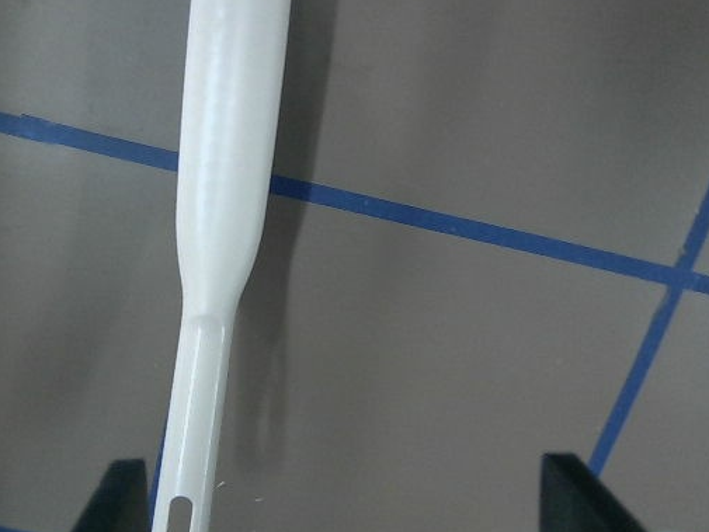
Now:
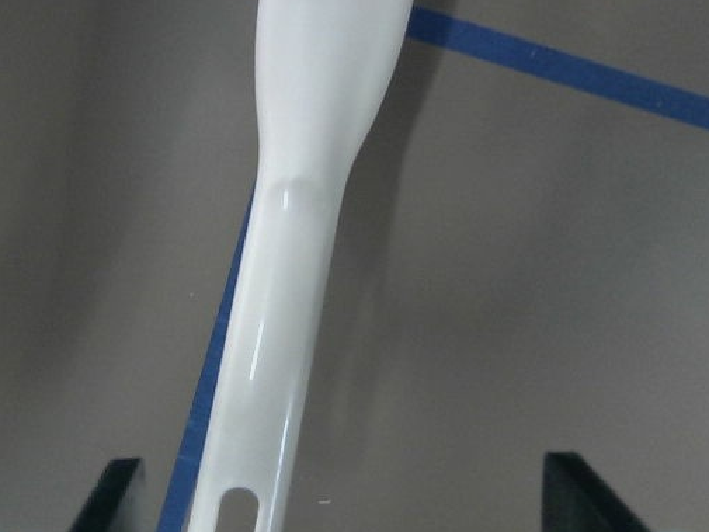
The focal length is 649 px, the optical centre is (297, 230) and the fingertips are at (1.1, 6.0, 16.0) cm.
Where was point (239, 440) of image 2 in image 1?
[178, 469]
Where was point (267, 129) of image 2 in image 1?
[185, 283]
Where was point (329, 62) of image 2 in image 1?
[218, 244]
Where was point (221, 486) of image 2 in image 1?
[169, 495]
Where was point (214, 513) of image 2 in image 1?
[166, 511]
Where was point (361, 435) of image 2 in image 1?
[279, 452]
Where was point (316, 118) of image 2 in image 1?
[214, 278]
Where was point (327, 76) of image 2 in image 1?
[218, 252]
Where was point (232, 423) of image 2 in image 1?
[174, 459]
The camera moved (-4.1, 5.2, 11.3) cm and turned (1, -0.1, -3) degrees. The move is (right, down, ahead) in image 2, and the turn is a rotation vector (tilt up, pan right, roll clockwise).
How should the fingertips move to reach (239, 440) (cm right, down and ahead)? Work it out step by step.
Match in image 1: (178, 469)
Lens distortion: small
Corrected for the turn = (178, 469) rotated by (-1, 0.1, 3) degrees = (166, 475)
Parallax in x = 166 − 239 = -73 px
Pixels from centre = 166 − 297 = -131 px
Depth = (focal length × move right − pixels from centre × move ahead) / parallax = (649 × (-4.1) − (-131) × 11.3) / (-73) = (-2660.9 − (-1480.3)) / (-73) = -1180.6 / (-73) = 16.2 cm
Right of the camera = (x − centre x) × depth / focal length = (239 − 297) × 16.2 / 649 = -1.4 cm
Down from the camera = (y − centre y) × depth / focal length = (440 − 230) × 16.2 / 649 = 5.2 cm
From the fingertips = (right, down, depth) − fingertips = (-1.4, 5.2, 16.2) − (1.1, 6.0, 16.0) = (-2.5, -0.8, 0.2) cm
Between the fingers? maybe
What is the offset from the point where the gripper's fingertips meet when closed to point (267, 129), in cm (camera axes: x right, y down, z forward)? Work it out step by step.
Match in image 1: (185, 283)
Lens distortion: small
Corrected for the turn = (185, 283) rotated by (-1, 0.1, 3) degrees = (183, 288)
Parallax in y = 288 − 129 = 159 px
Pixels from centre = 288 − 230 = 58 px
Depth = (focal length × move down − pixels from centre × move ahead) / parallax = (649 × 5.2 − 58 × 11.3) / 159 = (3374.8 − 655.4) / 159 = 2719.4 / 159 = 17.1 cm
Right of the camera = (x − centre x) × depth / focal length = (267 − 297) × 17.1 / 649 = -0.8 cm
Down from the camera = (y − centre y) × depth / focal length = (129 − 230) × 17.1 / 649 = -2.7 cm
From the fingertips = (right, down, depth) − fingertips = (-0.8, -2.7, 17.1) − (1.1, 6.0, 16.0) = (-1.9, -8.7, 1.1) cm
Between the fingers? no
